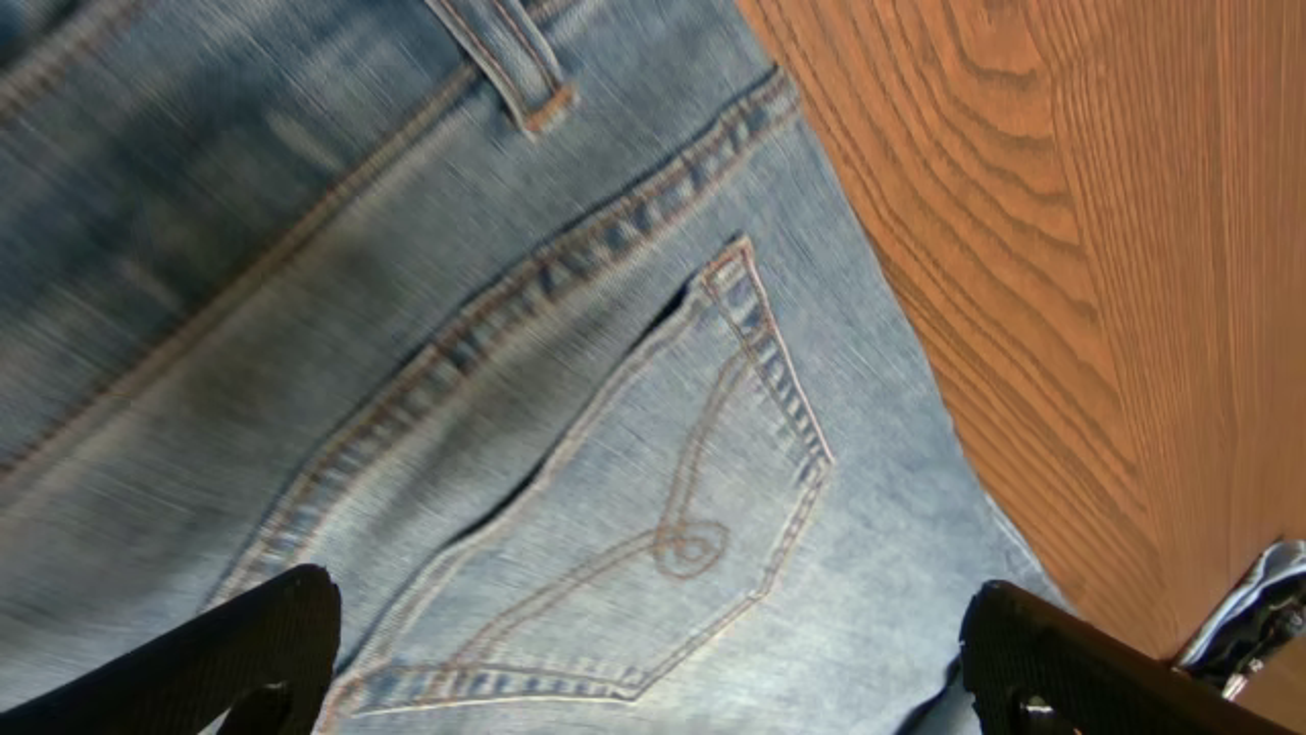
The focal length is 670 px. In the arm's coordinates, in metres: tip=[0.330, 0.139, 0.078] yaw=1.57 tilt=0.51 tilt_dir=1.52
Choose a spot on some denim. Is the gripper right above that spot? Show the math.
Denim: at (460, 339)
Where the gripper would land: (473, 357)
Offset right in the picture ≈ -0.003 m
Offset up in the picture ≈ 0.006 m
Picture right, in the arm's axes = (cos(yaw), sin(yaw)) = (cos(1.57), sin(1.57)) = (0.001, 1.000)
Picture up, in the arm's axes = (-sin(yaw), cos(yaw)) = (-1.000, 0.001)
Move = offset right · picture right + offset up · picture up = -0.003 · (0.001, 1.000) + 0.006 · (-1.000, 0.001) = (-0.006, -0.003) m
Goal = tip + move = (0.330, 0.139) + (-0.006, -0.003) = (0.324, 0.136) m
Length of the move = √((-0.006)² + (-0.003)²) = 0.007 m
Lined up (within 0.02 m)? 0.007 < 0.02, so yes
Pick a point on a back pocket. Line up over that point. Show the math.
Back pocket: at (633, 552)
Where the gripper would land: (473, 357)
Offset right in the picture ≈ 0.045 m
Offset up in the picture ≈ -0.084 m
Picture right, in the arm's axes = (cos(yaw), sin(yaw)) = (cos(1.57), sin(1.57)) = (0.001, 1.000)
Picture up, in the arm's axes = (-sin(yaw), cos(yaw)) = (-1.000, 0.001)
Move = offset right · picture right + offset up · picture up = 0.045 · (0.001, 1.000) + (-0.084) · (-1.000, 0.001) = (0.084, 0.045) m
Goal = tip + move = (0.330, 0.139) + (0.084, 0.045) = (0.414, 0.184) m
Length of the move = √(0.084² + 0.045²) = 0.095 m
Lined up to begin with (within 0.02 m)? 0.095 ≥ 0.02, so no
